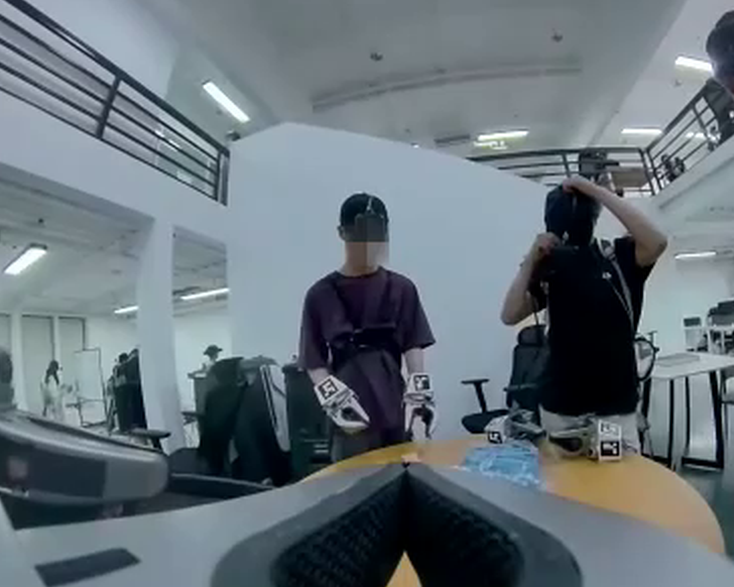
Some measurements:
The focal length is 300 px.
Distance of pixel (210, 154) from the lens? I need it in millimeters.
Close to 3296 mm.

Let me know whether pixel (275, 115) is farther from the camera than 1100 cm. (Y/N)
N

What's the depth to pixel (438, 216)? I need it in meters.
I'd say 2.589 m.

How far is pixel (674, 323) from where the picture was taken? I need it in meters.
Depth: 3.319 m.

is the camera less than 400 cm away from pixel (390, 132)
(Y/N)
N

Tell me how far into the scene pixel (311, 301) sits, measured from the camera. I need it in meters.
Roughly 1.164 m.

